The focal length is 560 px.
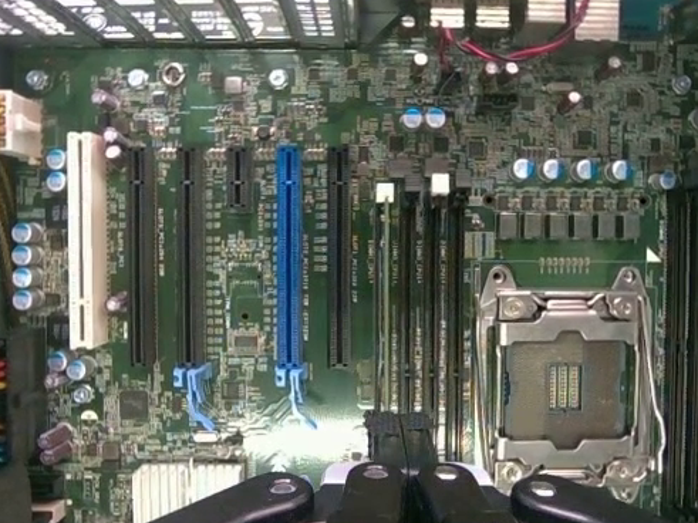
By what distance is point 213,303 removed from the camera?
237mm

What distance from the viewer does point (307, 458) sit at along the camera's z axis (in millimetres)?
238

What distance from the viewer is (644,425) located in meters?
0.23

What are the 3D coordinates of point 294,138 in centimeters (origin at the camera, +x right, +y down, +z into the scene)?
(-2.2, -5.1, 23.3)

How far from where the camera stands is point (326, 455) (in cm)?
23.7

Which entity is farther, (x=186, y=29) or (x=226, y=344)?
(x=226, y=344)

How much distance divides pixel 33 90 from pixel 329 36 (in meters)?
0.12

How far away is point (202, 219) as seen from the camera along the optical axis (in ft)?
0.77

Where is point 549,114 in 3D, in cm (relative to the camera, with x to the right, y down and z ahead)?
(8.4, -6.2, 23.0)

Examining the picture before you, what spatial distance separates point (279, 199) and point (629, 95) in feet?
0.50

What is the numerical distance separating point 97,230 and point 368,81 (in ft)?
0.41

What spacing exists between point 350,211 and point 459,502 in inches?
5.94

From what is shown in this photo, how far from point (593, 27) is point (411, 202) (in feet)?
0.30

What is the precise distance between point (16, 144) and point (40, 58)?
1.68 inches

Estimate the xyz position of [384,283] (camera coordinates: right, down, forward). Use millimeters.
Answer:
(15, 9, 233)

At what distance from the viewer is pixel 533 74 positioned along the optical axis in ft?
0.75

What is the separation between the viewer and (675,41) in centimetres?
22.6

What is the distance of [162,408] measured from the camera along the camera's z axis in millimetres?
239

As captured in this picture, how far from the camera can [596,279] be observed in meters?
0.23
